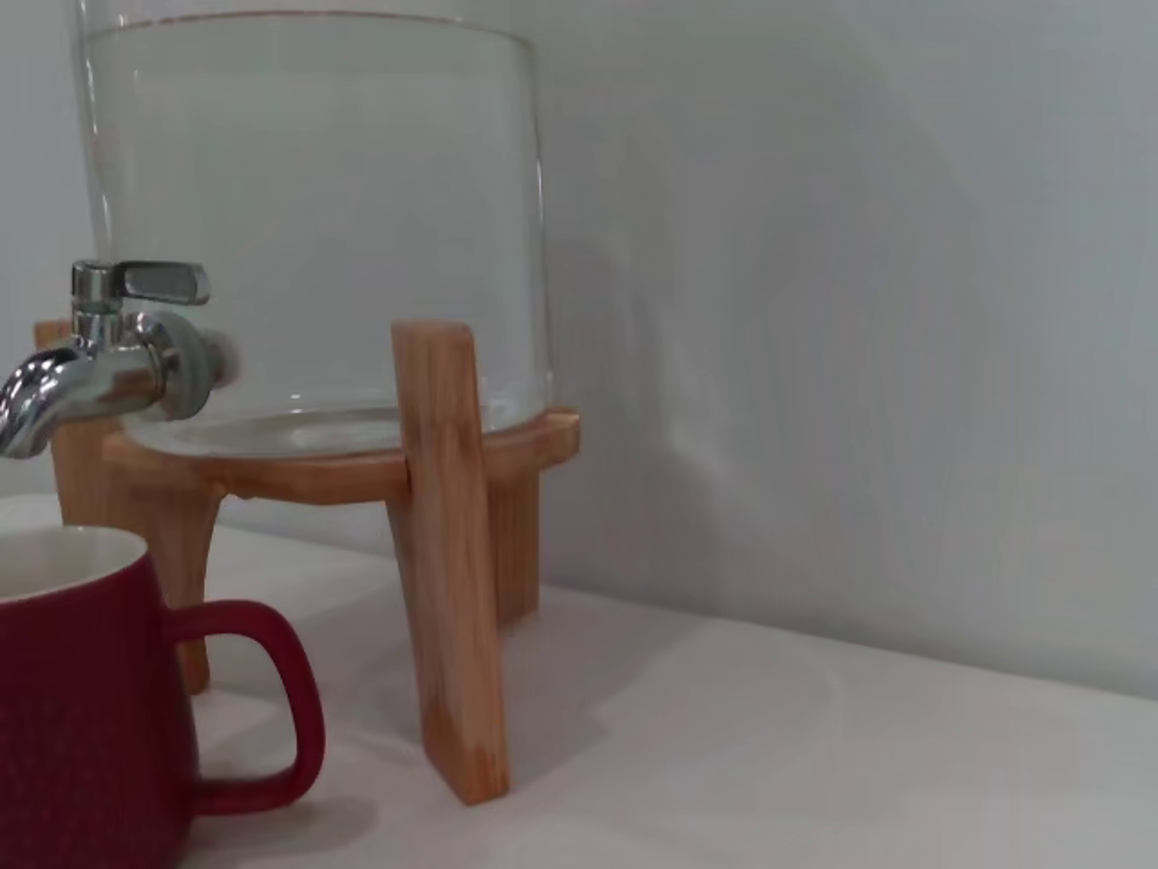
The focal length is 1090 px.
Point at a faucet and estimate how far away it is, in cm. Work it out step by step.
Position in the image: (100, 352)
Edge pixels: (80, 261), (119, 415)
Span in pixels = √((119 - 80)² + (415 - 261)²) = 159 px
Physical span ≈ 4.5 cm
Depth = focal length × physical span / span in pixels = 1090 × 4.5 / 159 = 30.8 cm
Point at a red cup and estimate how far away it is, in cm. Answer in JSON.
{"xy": [82, 699], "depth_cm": 27.0}
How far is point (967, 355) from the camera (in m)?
0.416
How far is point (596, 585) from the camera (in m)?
0.541
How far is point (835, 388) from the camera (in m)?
0.449
